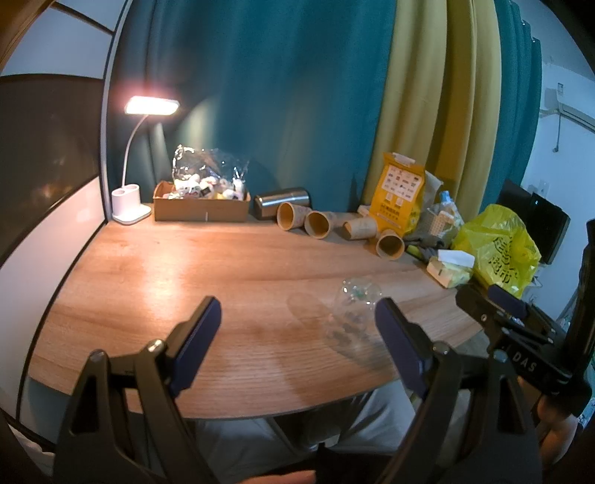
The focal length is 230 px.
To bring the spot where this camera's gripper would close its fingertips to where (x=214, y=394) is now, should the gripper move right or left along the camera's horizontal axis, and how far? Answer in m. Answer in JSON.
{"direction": "left", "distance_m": 0.095}

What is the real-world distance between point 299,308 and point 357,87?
654mm

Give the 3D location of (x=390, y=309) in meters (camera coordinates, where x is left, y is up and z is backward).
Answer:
(-0.045, -0.033, -0.099)

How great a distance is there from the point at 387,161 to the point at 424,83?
0.35 meters

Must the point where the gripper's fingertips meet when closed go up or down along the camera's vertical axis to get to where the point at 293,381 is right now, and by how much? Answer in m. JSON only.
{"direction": "down", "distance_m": 0.143}

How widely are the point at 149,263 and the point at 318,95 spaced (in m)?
0.61

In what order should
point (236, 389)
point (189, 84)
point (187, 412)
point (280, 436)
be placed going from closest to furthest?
1. point (187, 412)
2. point (236, 389)
3. point (280, 436)
4. point (189, 84)

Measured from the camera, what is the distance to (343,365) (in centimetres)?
28.5

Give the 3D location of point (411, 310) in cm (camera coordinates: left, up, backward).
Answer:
(-23.3, -14.1, -40.6)

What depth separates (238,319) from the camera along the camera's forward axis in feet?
1.05

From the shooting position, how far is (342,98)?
1.934ft

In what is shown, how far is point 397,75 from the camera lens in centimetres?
56.9

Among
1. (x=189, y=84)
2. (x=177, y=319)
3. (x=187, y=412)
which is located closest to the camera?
(x=187, y=412)

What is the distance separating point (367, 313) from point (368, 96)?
67.2 centimetres

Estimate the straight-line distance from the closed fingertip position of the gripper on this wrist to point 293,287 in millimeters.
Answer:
289

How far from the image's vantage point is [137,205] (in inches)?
19.95

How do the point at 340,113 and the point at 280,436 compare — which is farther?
the point at 340,113

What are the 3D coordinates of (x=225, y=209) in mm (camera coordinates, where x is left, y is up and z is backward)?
(182, 80, -560)

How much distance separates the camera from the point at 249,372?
0.818 ft

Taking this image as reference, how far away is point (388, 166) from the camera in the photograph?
2.157 feet

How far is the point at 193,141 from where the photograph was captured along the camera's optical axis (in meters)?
0.53

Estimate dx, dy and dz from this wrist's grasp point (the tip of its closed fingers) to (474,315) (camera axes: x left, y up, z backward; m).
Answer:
(-0.141, -0.024, -0.002)

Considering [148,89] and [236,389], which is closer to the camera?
[236,389]

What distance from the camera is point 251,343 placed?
290 mm

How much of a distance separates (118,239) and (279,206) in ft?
1.41

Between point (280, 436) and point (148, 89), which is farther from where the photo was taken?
point (148, 89)

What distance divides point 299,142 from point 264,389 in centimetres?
63.1
